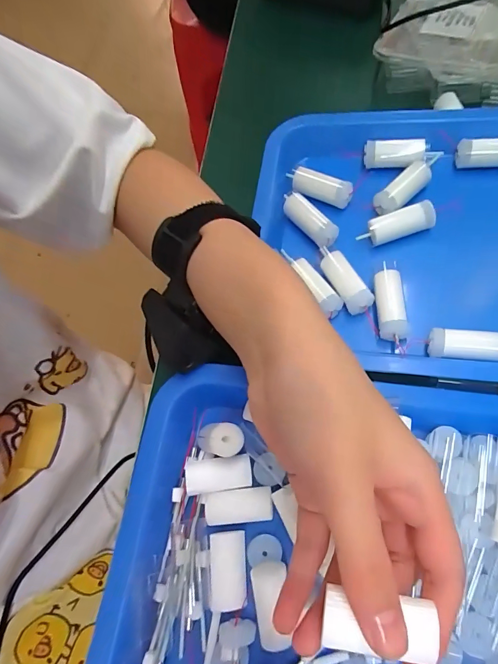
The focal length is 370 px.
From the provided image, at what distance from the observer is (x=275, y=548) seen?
220mm

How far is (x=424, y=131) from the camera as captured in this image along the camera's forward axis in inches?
11.65

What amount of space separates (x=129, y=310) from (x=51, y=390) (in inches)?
20.52

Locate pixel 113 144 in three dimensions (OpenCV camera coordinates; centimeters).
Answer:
(-8.4, -12.2, 27.3)

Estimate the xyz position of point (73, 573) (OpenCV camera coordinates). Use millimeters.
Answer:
(-171, 247, 389)

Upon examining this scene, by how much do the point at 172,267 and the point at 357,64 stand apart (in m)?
0.363

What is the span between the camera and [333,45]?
1.434ft

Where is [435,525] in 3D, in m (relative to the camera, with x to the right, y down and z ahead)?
(0.076, 0.078, 0.132)

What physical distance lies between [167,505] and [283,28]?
0.526 m

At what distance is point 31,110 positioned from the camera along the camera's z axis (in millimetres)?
239

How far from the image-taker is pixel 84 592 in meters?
0.391

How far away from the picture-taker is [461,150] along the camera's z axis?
11.47 inches

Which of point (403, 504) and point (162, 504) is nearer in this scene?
point (403, 504)

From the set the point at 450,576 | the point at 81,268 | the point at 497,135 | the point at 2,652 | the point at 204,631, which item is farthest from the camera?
the point at 81,268

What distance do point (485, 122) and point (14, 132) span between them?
0.323 m

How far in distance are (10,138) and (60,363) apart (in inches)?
7.82

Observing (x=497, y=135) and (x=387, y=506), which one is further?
(x=497, y=135)

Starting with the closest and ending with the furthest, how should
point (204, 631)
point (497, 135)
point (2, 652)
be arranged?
point (204, 631) < point (497, 135) < point (2, 652)

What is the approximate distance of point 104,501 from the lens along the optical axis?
0.414 meters

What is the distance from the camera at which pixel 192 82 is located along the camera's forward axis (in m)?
1.106

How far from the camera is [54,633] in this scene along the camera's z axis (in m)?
0.364

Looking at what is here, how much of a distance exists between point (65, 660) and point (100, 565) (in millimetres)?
79
